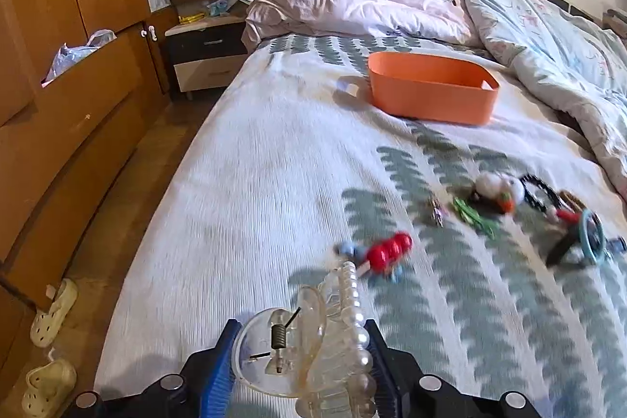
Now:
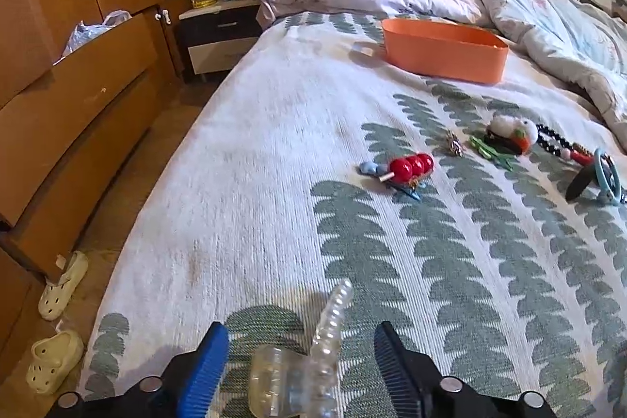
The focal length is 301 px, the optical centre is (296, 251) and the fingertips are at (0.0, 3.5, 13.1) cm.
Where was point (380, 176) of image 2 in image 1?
[357, 265]
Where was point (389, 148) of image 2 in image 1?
[368, 220]
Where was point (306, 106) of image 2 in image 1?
[286, 170]
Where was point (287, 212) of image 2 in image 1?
[266, 306]
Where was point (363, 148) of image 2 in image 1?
[342, 222]
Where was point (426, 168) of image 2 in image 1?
[404, 249]
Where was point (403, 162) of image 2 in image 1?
[380, 249]
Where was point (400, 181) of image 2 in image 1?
[376, 270]
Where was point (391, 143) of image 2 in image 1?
[371, 214]
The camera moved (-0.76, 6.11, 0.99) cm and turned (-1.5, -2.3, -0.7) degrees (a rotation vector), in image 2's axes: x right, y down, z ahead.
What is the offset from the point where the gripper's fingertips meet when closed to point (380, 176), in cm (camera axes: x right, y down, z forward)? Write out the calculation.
Match in image 1: (357, 265)
Lens distortion: small
Without the rotation = (357, 265) rotated by (1.5, 2.3, 0.7) degrees = (369, 258)
Disparity in y = 258 - 176 = 82 px
Pixels from centre = 258 - 251 = 7 px
Depth = (focal length * move down - pixels from centre * move ahead) / disparity = (301 * 6.11 - 7 * 0.99) / 82 = (1839.11 - 6.93) / 82 = 1832.18 / 82 = 22.3 cm
Right of the camera: about 6.6 cm
Down from the camera: about -5.8 cm
Offset = (right, down, depth) - fingertips = (6.6, -5.8, 22.3) - (0.0, 3.5, 13.1) = (6.6, -9.3, 9.2) cm
Would the fingertips close on that exact spot? no
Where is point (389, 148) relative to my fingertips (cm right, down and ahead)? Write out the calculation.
Match in image 1: (368, 220)
Lens distortion: too large to triangulate
Estimated depth: about 25.4 cm
Right of the camera: about 8.5 cm
Down from the camera: about -9.4 cm
Offset = (right, down, depth) - fingertips = (8.5, -9.4, 25.4) - (0.0, 3.5, 13.1) = (8.5, -12.9, 12.3) cm
Would the fingertips close on that exact spot? no
